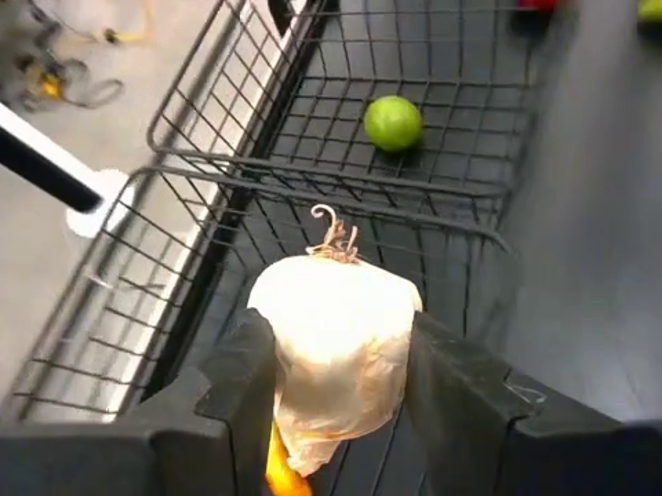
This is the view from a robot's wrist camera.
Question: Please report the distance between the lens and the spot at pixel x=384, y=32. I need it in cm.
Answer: 48.8 centimeters

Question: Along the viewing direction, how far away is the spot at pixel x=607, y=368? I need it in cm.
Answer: 30.2 centimeters

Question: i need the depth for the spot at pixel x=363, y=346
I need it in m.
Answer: 0.100 meters

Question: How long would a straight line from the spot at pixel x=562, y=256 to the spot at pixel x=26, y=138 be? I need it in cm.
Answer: 173.9 centimeters

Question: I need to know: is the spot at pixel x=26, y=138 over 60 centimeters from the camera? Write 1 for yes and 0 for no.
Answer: 1

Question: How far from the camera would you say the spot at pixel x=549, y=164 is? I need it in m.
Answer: 0.372 meters

